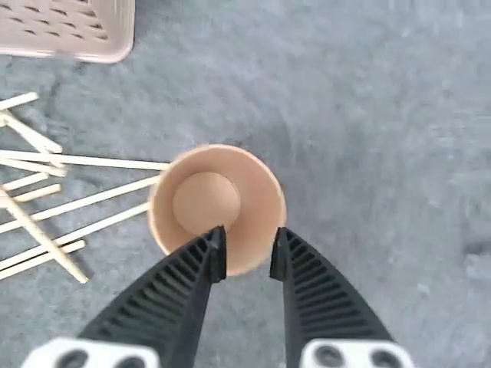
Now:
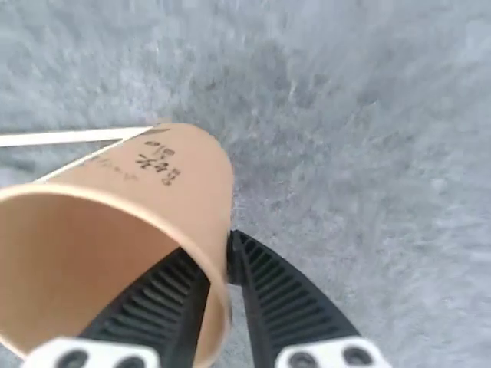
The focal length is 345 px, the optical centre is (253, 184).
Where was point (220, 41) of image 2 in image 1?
[249, 116]
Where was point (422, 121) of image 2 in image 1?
[380, 186]
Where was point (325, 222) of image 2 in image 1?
hidden
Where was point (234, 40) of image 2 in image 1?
[258, 117]
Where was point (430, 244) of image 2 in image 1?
[386, 279]
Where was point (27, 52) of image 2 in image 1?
[117, 105]
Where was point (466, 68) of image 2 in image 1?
[410, 155]
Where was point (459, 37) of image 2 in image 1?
[405, 134]
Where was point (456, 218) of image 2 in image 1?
[405, 260]
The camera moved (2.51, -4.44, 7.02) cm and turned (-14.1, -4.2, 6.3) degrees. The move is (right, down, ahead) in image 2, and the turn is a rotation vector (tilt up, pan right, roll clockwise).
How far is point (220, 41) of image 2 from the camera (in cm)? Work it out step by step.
In image 1: (249, 116)
Lens distortion: small
Without the rotation = (249, 116) rotated by (14.1, 4.2, -6.3) degrees = (262, 21)
Shift in x = 262 - 220 = 42 px
Pixels from centre = 262 - 253 = 9 px
Depth = (focal length * move right - pixels from centre * move ahead) / shift = (345 * 2.51 - 9 * 7.02) / 42 = (865.95 - 63.18) / 42 = 802.77 / 42 = 19.1 cm
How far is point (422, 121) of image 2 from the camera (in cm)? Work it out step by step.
In image 1: (380, 186)
Lens distortion: small
Without the rotation = (380, 186) rotated by (14.1, 4.2, -6.3) degrees = (409, 82)
Shift in y = 82 - 121 = -39 px
Pixels from centre = 82 - 184 = -102 px
Depth = (focal length * move down - pixels from centre * move ahead) / shift = (345 * (-4.44) - (-102) * 7.02) / (-39) = (-1531.8 - (-716.04)) / (-39) = -815.76 / (-39) = 20.9 cm
